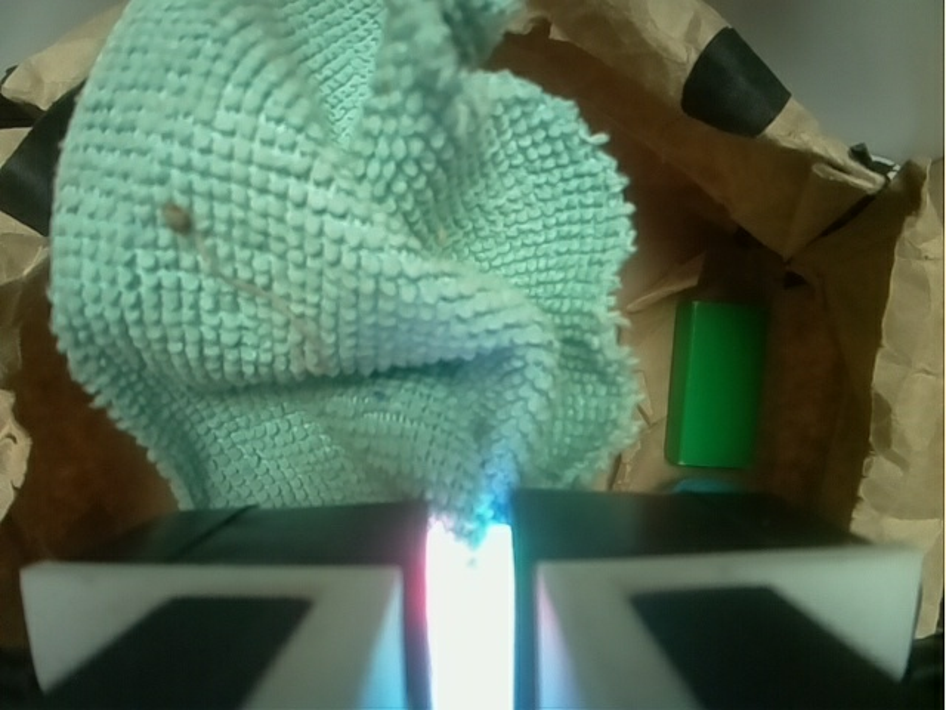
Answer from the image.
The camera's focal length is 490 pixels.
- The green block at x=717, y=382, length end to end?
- Roughly 0.064 m at its longest.
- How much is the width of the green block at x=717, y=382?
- I'd say 0.034 m.
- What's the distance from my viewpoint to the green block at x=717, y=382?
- About 0.181 m.
